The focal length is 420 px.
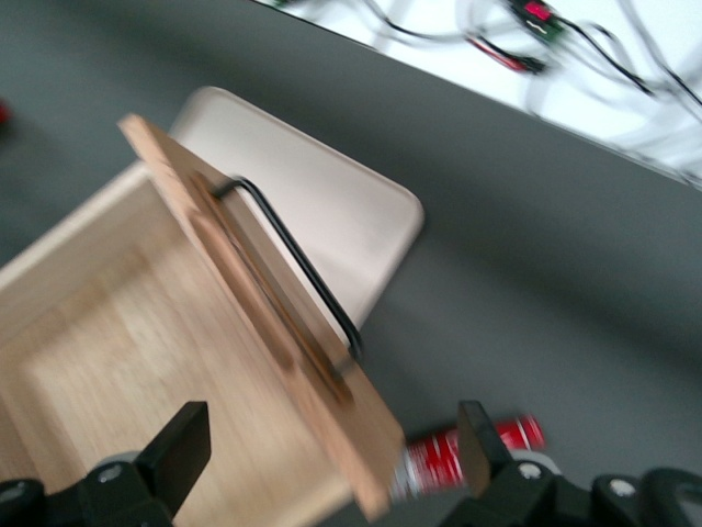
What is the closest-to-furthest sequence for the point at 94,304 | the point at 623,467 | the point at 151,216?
the point at 151,216 < the point at 94,304 < the point at 623,467

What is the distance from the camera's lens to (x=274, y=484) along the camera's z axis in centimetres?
31.2

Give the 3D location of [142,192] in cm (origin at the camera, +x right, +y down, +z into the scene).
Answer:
(-15.1, -5.0, 29.6)

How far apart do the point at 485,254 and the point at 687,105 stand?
11.65 inches

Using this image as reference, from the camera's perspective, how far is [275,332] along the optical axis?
8.22 inches

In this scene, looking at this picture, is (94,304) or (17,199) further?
(17,199)

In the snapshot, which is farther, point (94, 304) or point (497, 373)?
point (497, 373)

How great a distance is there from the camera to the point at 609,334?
497mm

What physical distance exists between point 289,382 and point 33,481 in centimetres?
11.4

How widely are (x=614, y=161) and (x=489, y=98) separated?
0.173 metres

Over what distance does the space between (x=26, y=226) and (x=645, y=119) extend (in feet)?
2.923

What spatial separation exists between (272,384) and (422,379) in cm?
26.2

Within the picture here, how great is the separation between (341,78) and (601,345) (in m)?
0.481

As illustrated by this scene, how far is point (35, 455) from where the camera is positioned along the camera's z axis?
1.163 feet

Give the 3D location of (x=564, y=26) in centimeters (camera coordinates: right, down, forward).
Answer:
(26.8, -30.5, 53.7)

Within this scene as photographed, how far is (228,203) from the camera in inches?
10.73

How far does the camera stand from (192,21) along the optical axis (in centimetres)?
63.7

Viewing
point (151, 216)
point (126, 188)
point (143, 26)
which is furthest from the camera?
point (143, 26)

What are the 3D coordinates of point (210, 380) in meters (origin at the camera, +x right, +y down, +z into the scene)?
(-0.115, 0.092, 0.332)

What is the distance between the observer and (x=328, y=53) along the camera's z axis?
594mm

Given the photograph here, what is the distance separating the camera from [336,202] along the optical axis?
57.4 cm

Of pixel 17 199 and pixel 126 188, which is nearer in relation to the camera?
pixel 126 188

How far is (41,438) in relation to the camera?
1.162 ft
